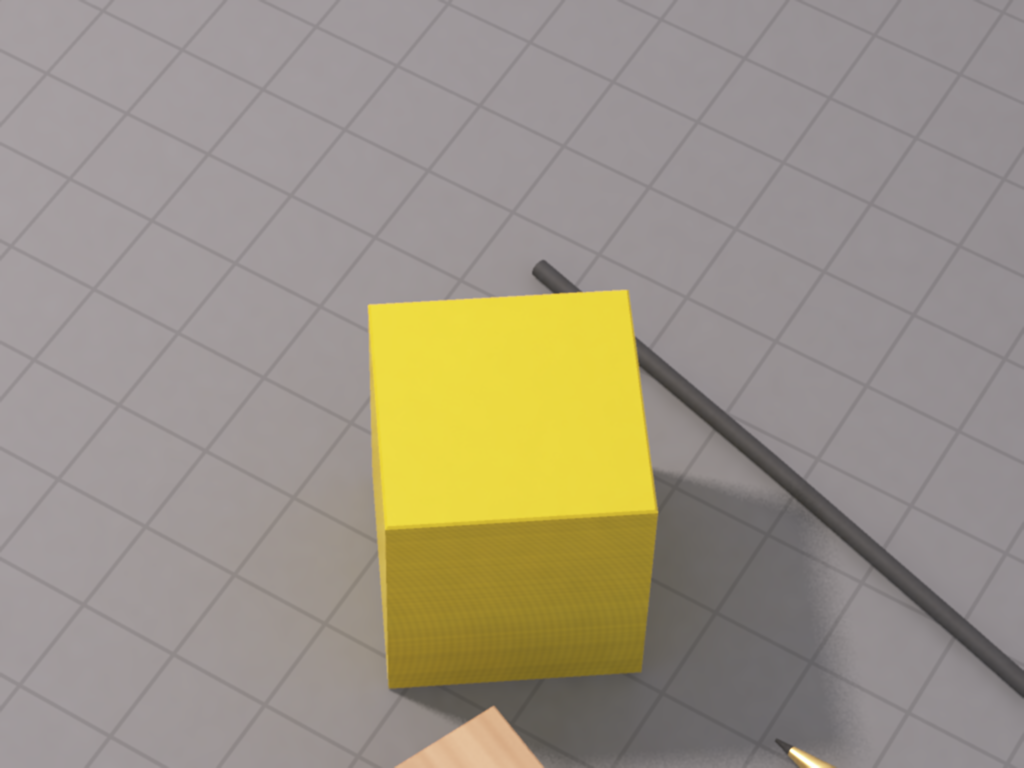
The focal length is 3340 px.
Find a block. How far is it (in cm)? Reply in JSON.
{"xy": [510, 488], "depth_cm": 68.6}
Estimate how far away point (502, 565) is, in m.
0.69
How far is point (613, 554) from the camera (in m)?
0.69
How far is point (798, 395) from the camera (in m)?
0.78
